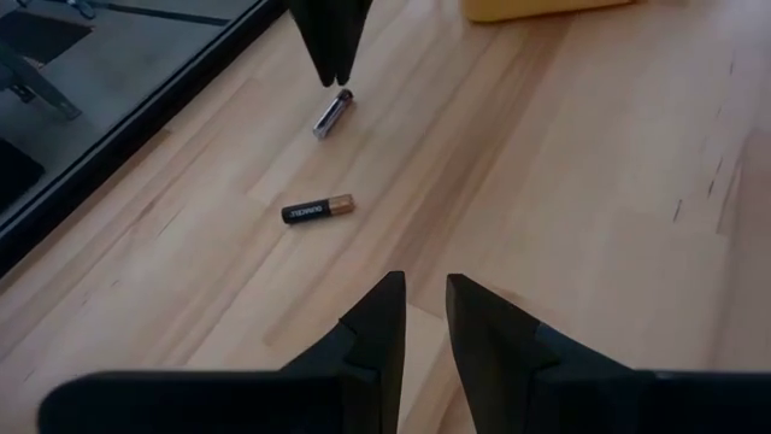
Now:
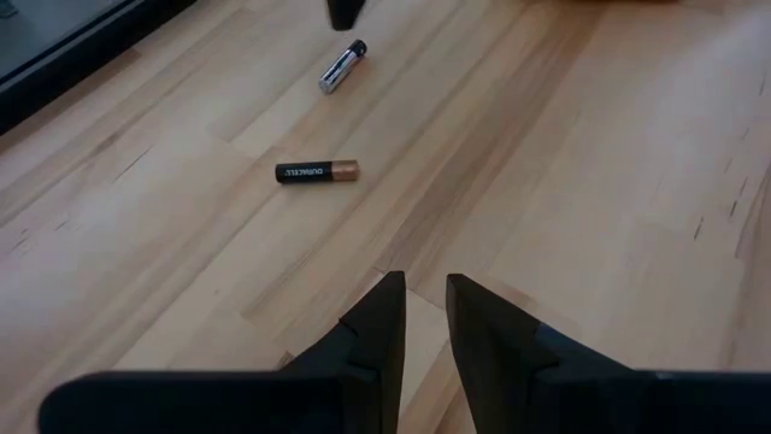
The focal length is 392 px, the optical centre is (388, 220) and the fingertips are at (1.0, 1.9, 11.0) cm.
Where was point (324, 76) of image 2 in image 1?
[317, 125]
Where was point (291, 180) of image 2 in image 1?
[296, 220]
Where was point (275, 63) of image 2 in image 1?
[277, 120]
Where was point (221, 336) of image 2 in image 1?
[247, 362]
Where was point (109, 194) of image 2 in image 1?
[151, 251]
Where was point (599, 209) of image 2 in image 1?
[579, 205]
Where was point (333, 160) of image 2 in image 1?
[329, 198]
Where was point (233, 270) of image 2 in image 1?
[254, 303]
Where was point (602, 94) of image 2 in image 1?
[575, 97]
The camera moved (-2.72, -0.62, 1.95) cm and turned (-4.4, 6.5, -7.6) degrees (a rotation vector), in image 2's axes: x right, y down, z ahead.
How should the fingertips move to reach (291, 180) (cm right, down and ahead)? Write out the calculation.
Same point in image 1: (296, 220)
Lens distortion: small
Without the rotation = (296, 220) rotated by (4.4, -6.5, 7.6) degrees = (250, 174)
Parallax in x = 250 - 291 = -41 px
Pixels from centre = 250 - 388 = -138 px
Depth = (focal length · move right - pixels from centre · move ahead) / parallax = (392 · (-2.72) - (-138) · 1.95) / (-41) = (-1066.24 - (-269.1)) / (-41) = -797.14 / (-41) = 19.4 cm
Right of the camera = (x - centre x) · depth / focal length = (291 - 388) · 19.4 / 392 = -4.8 cm
Down from the camera = (y - centre y) · depth / focal length = (180 - 220) · 19.4 / 392 = -2.0 cm
From the fingertips = (right, down, depth) - fingertips = (-4.8, -2.0, 19.4) - (1.0, 1.9, 11.0) = (-5.8, -3.9, 8.4) cm
Between the fingers? no
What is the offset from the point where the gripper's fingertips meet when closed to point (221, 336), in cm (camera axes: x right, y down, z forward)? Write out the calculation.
Same point in image 1: (247, 362)
Lens distortion: small
Without the rotation = (247, 362) rotated by (4.4, -6.5, 7.6) degrees = (182, 312)
Parallax in x = 182 - 221 = -39 px
Pixels from centre = 182 - 388 = -206 px
Depth = (focal length · move right - pixels from centre · move ahead) / parallax = (392 · (-2.72) - (-206) · 1.95) / (-39) = (-1066.24 - (-401.7)) / (-39) = -664.54 / (-39) = 17.0 cm
Right of the camera = (x - centre x) · depth / focal length = (221 - 388) · 17.0 / 392 = -7.2 cm
Down from the camera = (y - centre y) · depth / focal length = (336 - 220) · 17.0 / 392 = 5.0 cm
From the fingertips = (right, down, depth) - fingertips = (-7.2, 5.0, 17.0) - (1.0, 1.9, 11.0) = (-8.2, 3.1, 6.0) cm
Between the fingers? no
